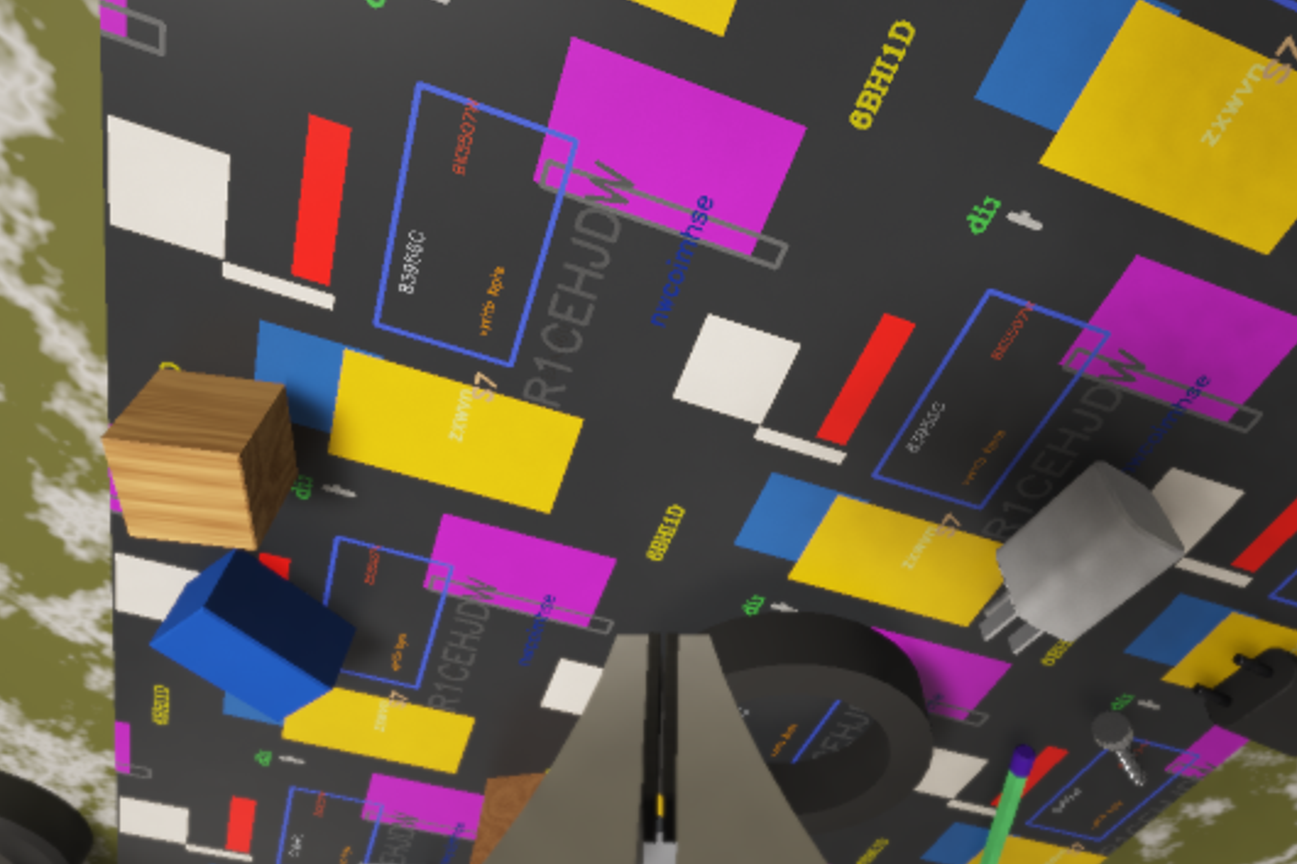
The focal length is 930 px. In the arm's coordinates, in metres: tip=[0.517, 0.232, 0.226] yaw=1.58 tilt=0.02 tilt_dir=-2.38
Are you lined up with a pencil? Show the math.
Pencil: at (1002, 821)
Where the gripper would land: (680, 246)
Offset right in the picture ≈ 0.139 m
Offset up in the picture ≈ -0.260 m
Picture right, in the arm's axes = (cos(yaw), sin(yaw)) = (cos(1.58), sin(1.58)) = (-0.009, 1.000)
Picture up, in the arm's axes = (-sin(yaw), cos(yaw)) = (-1.000, -0.009)
Move = offset right × picture right + offset up × picture up = 0.139 × (-0.009, 1.000) + (-0.260) × (-1.000, -0.009) = (0.259, 0.141) m
Target = tip + move = (0.517, 0.232) + (0.259, 0.141) = (0.776, 0.373) m
Length of the move = √(0.259² + 0.141²) = 0.295 m
Lined up (within 0.02 m)? 0.295 ≥ 0.02, so no
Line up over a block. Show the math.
Block: at (255, 635)
Where the gripper would land: (680, 246)
Offset right in the picture ≈ -0.136 m
Offset up in the picture ≈ -0.124 m
Picture right, in the arm's axes = (cos(yaw), sin(yaw)) = (cos(1.58), sin(1.58)) = (-0.009, 1.000)
Picture up, in the arm's axes = (-sin(yaw), cos(yaw)) = (-1.000, -0.009)
Move = offset right × picture right + offset up × picture up = -0.136 × (-0.009, 1.000) + (-0.124) × (-1.000, -0.009) = (0.125, -0.135) m
Target = tip + move = (0.517, 0.232) + (0.125, -0.135) = (0.642, 0.097) m
Length of the move = √(0.125² + (-0.135)²) = 0.184 m
Lined up before moving (within 0.02 m)? 0.184 ≥ 0.02, so no
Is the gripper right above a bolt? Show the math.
Bolt: at (1117, 737)
Where the gripper would land: (680, 246)
Offset right in the picture ≈ 0.168 m
Offset up in the picture ≈ -0.195 m
Picture right, in the arm's axes = (cos(yaw), sin(yaw)) = (cos(1.58), sin(1.58)) = (-0.009, 1.000)
Picture up, in the arm's axes = (-sin(yaw), cos(yaw)) = (-1.000, -0.009)
Move = offset right × picture right + offset up × picture up = 0.168 × (-0.009, 1.000) + (-0.195) × (-1.000, -0.009) = (0.193, 0.170) m
Target = tip + move = (0.517, 0.232) + (0.193, 0.170) = (0.710, 0.402) m
Length of the move = √(0.193² + 0.170²) = 0.257 m
Lined up (within 0.02 m)? 0.257 ≥ 0.02, so no
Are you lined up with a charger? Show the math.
Charger: at (1082, 556)
Where the gripper would land: (680, 246)
Offset right in the picture ≈ 0.119 m
Offset up in the picture ≈ -0.082 m
Picture right, in the arm's axes = (cos(yaw), sin(yaw)) = (cos(1.58), sin(1.58)) = (-0.009, 1.000)
Picture up, in the arm's axes = (-sin(yaw), cos(yaw)) = (-1.000, -0.009)
Move = offset right × picture right + offset up × picture up = 0.119 × (-0.009, 1.000) + (-0.082) × (-1.000, -0.009) = (0.081, 0.120) m
Target = tip + move = (0.517, 0.232) + (0.081, 0.120) = (0.598, 0.352) m
Length of the move = √(0.081² + 0.120²) = 0.145 m
Lined up (within 0.02 m)? 0.145 ≥ 0.02, so no
